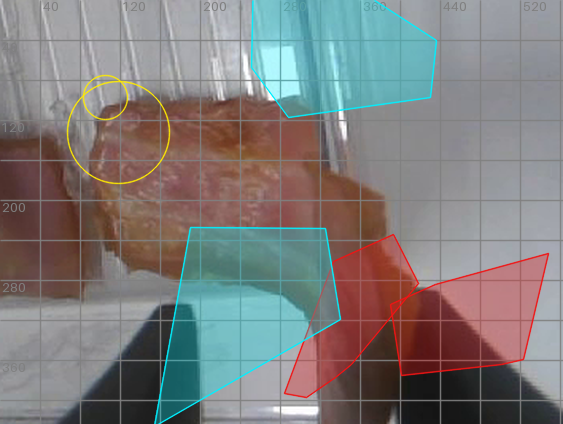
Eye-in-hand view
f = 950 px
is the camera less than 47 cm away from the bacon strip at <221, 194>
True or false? true
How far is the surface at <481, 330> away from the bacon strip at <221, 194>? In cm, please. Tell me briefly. 6.3 cm
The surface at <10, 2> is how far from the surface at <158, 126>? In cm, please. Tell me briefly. 5.1 cm or so.
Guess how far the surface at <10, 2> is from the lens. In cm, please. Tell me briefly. Around 22.0 cm.
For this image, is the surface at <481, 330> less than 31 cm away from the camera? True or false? true
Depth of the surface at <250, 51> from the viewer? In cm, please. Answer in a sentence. It's roughly 20.6 cm from the lens.
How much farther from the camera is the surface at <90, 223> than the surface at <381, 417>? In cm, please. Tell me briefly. Around 10.3 cm, I think.
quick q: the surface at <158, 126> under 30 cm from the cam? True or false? true
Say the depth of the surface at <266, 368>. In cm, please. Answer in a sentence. It's 22.0 cm away.
